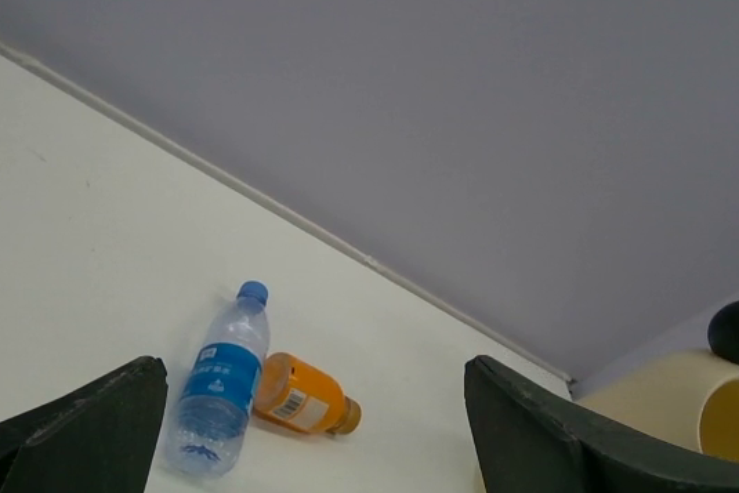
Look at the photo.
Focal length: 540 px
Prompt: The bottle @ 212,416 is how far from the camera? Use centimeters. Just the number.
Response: 44.6

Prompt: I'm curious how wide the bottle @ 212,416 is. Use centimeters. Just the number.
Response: 5.9

